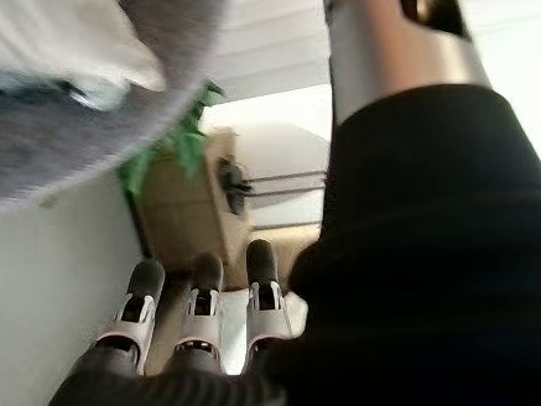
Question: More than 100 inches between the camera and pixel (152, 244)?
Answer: no

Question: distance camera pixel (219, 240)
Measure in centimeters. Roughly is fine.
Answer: That's 147 centimeters.

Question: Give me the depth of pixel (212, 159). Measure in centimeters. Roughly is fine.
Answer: 144 centimeters.

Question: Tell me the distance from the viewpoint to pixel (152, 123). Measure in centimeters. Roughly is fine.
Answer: Estimated at 35 centimeters.

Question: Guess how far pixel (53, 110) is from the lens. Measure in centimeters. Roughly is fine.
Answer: Maybe 27 centimeters.

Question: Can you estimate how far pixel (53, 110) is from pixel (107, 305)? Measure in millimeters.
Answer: Estimated: 1329 millimeters.

